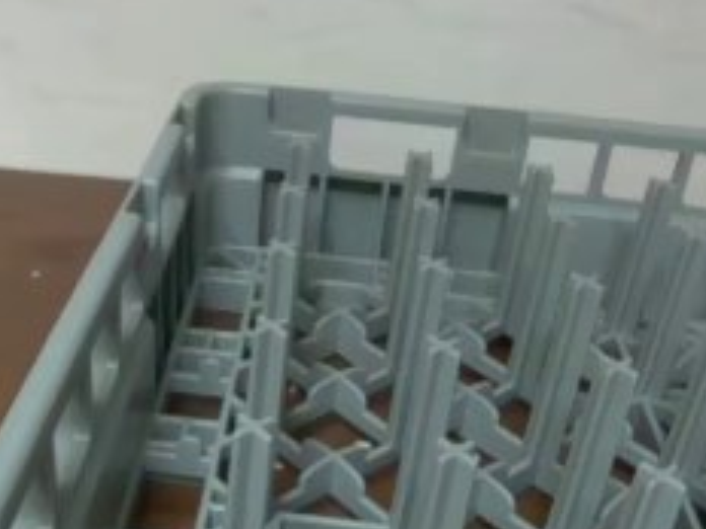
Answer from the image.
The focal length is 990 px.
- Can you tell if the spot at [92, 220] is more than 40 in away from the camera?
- No
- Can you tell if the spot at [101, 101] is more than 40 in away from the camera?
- No
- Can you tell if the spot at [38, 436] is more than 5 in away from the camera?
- Yes
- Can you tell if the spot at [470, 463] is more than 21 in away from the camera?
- No
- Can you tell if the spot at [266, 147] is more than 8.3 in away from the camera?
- Yes
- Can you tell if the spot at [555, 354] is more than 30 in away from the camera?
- No
